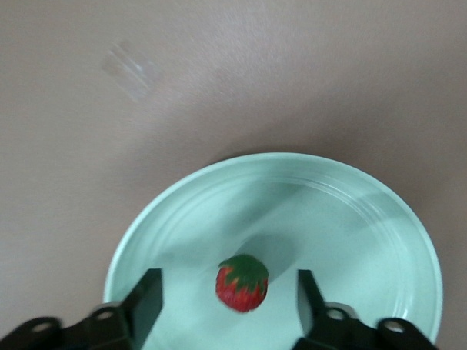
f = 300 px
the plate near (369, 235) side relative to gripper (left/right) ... right
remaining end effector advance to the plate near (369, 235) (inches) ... 0.8
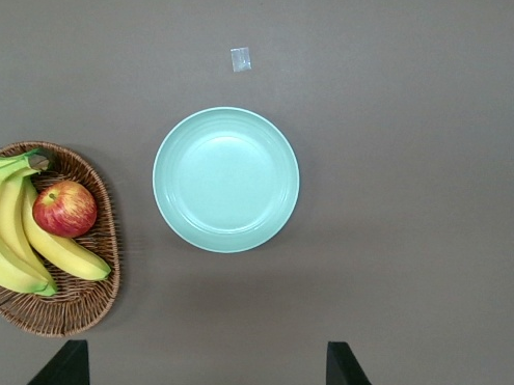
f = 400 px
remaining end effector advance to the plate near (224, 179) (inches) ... 15.9
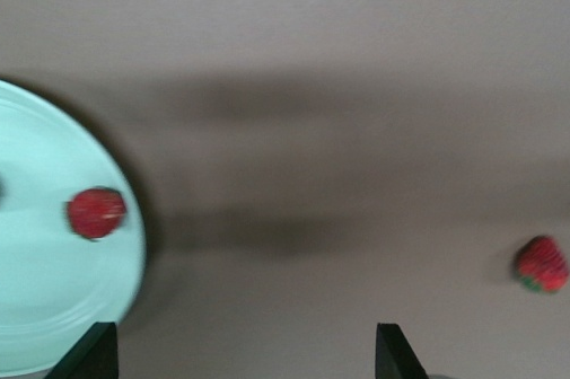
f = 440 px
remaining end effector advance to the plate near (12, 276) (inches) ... 4.7
